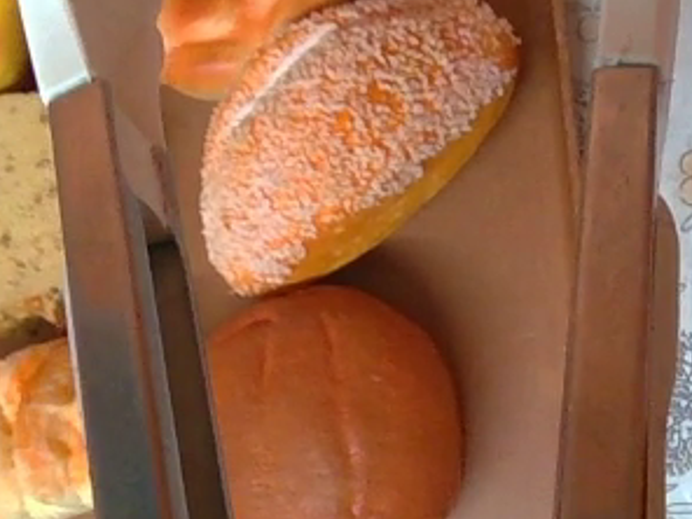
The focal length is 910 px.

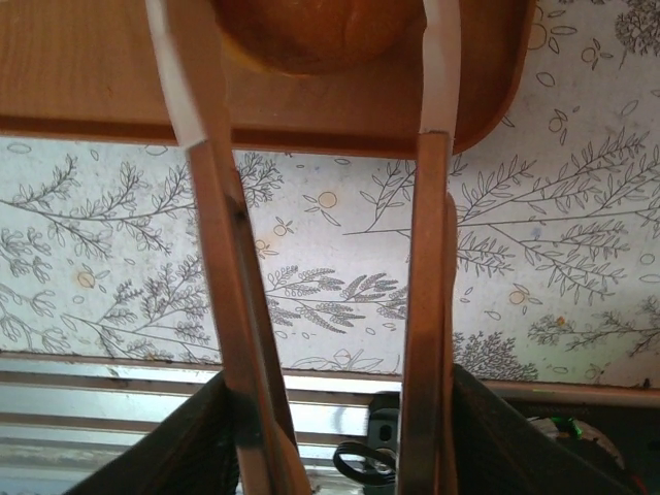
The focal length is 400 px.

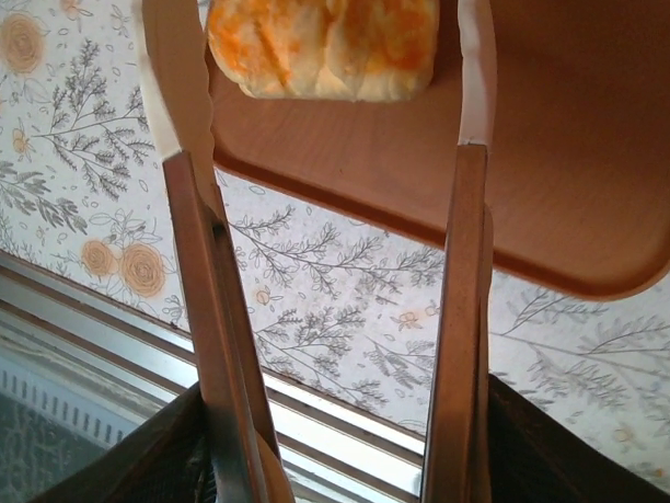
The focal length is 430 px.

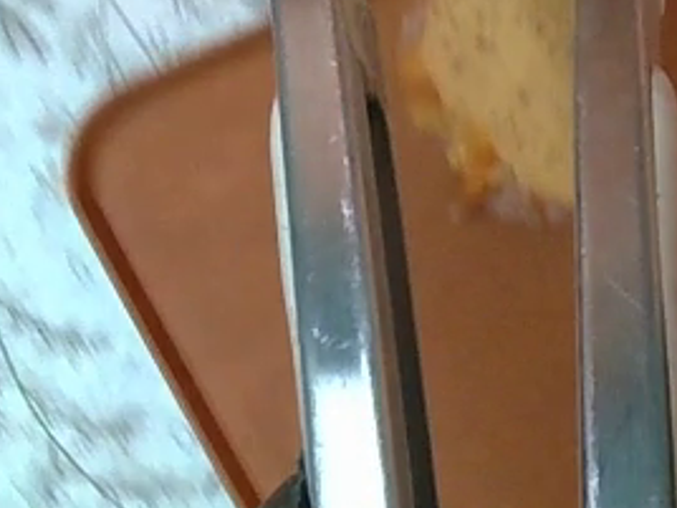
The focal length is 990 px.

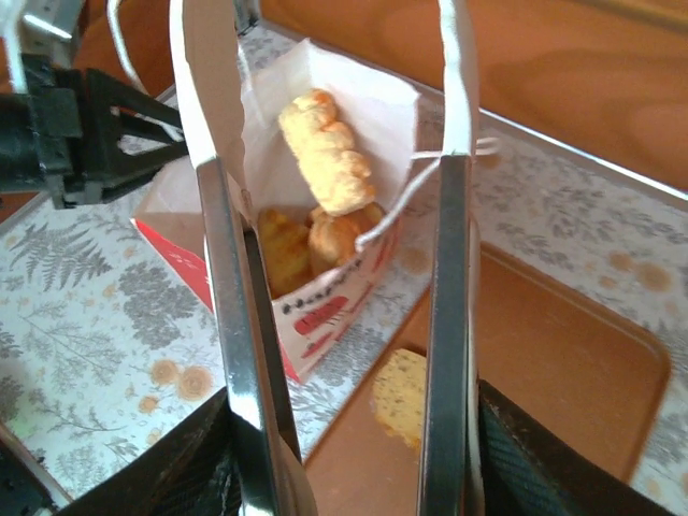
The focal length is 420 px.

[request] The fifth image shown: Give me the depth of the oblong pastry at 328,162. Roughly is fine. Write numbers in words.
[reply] Thirty-five centimetres.
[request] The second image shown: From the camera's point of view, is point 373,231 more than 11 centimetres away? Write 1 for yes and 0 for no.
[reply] 1
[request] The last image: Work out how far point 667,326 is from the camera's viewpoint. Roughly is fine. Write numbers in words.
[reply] Forty-eight centimetres.
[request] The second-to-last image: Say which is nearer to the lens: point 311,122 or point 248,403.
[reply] Point 311,122.
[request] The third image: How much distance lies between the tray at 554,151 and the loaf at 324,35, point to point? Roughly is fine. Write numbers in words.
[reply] Twelve centimetres.
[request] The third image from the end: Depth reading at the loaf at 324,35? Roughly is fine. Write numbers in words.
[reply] Nineteen centimetres.
